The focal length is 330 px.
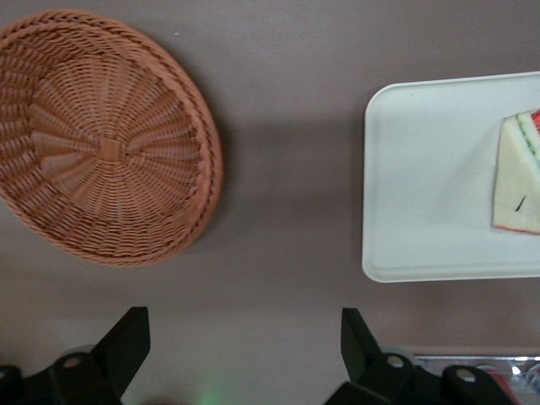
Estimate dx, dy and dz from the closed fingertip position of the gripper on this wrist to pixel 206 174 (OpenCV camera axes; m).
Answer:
(-0.064, -0.090, 0.212)

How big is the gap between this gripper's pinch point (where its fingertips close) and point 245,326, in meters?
0.391

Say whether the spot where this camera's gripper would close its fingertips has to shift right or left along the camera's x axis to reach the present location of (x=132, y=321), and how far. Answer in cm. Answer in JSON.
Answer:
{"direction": "left", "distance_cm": 4.4}

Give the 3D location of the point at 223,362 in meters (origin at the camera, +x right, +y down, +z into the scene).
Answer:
(-0.085, 0.269, 0.564)

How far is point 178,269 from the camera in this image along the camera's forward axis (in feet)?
1.614

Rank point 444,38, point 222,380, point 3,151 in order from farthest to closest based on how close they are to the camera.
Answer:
point 222,380 > point 3,151 > point 444,38

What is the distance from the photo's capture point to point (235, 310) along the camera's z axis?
51.6 cm

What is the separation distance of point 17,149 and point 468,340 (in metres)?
0.690

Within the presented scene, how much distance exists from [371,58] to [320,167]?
135mm

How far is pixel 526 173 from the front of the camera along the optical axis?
39.3 cm

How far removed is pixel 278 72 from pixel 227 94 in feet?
0.209

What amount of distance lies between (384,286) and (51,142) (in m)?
0.490

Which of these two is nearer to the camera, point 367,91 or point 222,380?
point 367,91

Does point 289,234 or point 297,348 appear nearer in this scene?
point 289,234

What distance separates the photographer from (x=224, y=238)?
0.464 meters

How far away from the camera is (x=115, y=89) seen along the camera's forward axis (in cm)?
37.9

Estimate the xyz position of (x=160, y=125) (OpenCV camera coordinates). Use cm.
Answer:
(-13.3, -9.8, 39.0)

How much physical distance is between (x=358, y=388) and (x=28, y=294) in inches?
24.59

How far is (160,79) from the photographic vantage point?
371mm

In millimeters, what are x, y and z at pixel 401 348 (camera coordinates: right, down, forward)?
(207, 228, 522)

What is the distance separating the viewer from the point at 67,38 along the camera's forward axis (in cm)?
33.8

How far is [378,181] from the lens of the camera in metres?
0.412

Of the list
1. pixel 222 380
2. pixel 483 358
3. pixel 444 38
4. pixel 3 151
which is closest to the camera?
pixel 444 38

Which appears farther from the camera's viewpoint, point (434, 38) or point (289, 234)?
point (289, 234)

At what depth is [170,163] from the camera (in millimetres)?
409

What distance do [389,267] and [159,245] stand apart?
31.6 cm

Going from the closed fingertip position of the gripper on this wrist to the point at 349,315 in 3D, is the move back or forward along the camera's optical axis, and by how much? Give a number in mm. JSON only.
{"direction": "back", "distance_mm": 29}
